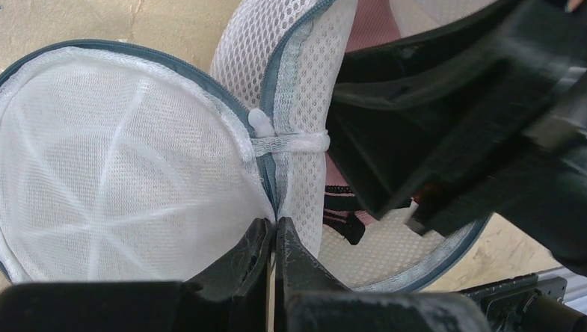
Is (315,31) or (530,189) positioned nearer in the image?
(530,189)

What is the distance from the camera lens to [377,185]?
5.58 inches

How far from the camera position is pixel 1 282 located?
182 millimetres

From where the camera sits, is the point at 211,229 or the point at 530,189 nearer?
the point at 530,189

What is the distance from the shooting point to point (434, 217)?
0.126 meters

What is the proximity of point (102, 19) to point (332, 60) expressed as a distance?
13.7 centimetres

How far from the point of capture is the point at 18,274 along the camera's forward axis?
0.545 feet

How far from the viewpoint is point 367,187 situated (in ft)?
0.477

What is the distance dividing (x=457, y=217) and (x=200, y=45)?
0.578 feet

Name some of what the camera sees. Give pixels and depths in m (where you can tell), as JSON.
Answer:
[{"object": "lid", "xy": [113, 168], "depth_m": 0.143}, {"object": "mesh wall", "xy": [303, 86]}]

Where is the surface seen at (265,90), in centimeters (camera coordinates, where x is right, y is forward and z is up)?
(-1.2, 13.5, 3.1)

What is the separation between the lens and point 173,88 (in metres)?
0.135

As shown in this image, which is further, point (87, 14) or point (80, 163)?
point (87, 14)

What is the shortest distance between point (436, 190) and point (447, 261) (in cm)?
8.3

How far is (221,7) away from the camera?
0.678 ft

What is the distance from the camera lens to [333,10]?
0.130 m

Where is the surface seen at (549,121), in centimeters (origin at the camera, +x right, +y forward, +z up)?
(5.9, 7.3, 1.0)

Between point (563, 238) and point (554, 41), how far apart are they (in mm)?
66
